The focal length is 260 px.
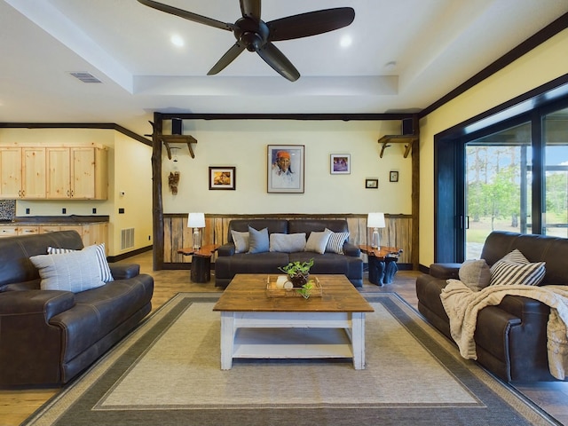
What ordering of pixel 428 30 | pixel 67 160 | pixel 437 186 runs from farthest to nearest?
pixel 67 160 → pixel 437 186 → pixel 428 30

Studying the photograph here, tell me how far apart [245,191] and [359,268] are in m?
2.54

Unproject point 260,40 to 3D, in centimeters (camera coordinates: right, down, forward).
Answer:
(-19, -140, 214)

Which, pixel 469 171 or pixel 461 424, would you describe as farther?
pixel 469 171

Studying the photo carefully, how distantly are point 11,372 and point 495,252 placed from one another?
409cm

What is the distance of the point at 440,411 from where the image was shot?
1.55 m

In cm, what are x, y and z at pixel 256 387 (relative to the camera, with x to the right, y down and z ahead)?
(-18, 116, 176)

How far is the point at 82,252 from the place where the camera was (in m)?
2.39

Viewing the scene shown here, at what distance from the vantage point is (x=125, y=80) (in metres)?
3.92

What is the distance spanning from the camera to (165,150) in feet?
16.6

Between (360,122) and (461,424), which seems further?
(360,122)

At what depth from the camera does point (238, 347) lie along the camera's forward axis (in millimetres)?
2047

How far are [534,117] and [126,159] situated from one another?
23.7 ft

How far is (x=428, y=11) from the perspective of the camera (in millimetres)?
2689

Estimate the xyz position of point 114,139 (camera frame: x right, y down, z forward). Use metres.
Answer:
(-3.65, -1.57, 5.65)

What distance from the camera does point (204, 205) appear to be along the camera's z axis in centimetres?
507

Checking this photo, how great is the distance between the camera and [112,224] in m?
5.73

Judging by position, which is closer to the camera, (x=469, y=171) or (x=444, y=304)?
(x=444, y=304)

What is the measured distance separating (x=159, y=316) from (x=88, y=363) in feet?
3.33

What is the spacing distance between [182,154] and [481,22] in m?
4.65

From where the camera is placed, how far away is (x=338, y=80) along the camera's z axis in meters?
4.11

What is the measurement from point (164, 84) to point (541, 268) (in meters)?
5.02

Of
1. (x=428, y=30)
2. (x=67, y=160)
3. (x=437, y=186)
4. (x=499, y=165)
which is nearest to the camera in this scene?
(x=428, y=30)
